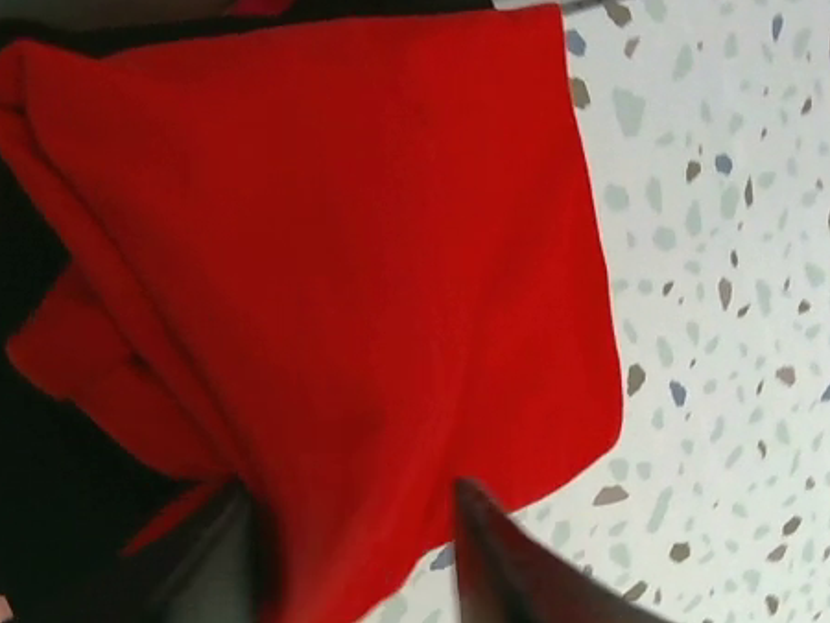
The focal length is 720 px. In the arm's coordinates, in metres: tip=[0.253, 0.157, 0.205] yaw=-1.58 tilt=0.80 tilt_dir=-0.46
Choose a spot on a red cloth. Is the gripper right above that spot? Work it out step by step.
Red cloth: at (331, 295)
Where the gripper would land: (350, 484)
Offset right in the image ≈ 0.001 m
Offset up in the image ≈ 0.039 m
Image right, in the arm's axes = (cos(yaw), sin(yaw)) = (cos(-1.58), sin(-1.58)) = (-0.009, -1.000)
Image up, in the arm's axes = (-sin(yaw), cos(yaw)) = (1.000, -0.009)
Move = offset right × image right + offset up × image up = 0.001 × (-0.009, -1.000) + 0.039 × (1.000, -0.009) = (0.039, -0.001) m
Target = tip + move = (0.253, 0.157) + (0.039, -0.001) = (0.292, 0.156) m
Length of the move = √(0.039² + (-0.001)²) = 0.039 m
Lined up (within 0.02 m)? 0.039 ≥ 0.02, so no
